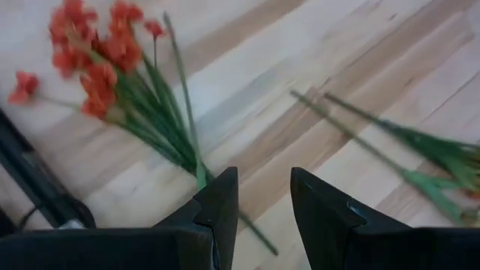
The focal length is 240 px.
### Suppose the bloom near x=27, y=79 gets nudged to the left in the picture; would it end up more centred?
no

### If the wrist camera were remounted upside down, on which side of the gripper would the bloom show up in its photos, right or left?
right

